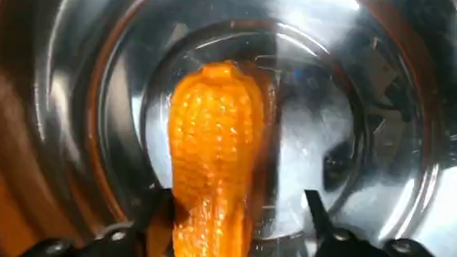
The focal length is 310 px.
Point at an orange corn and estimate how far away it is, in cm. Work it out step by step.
Location: (215, 152)
Edges: (171, 171), (253, 171)
Apparent size = 253 − 171 = 82 px
Actual size ≈ 3.8 cm
Depth = focal length × actual size ÷ apparent size = 310 × 3.8 ÷ 82 = 14.4 cm
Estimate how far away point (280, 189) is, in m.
0.178
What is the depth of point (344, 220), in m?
0.172
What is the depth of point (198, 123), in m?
0.139
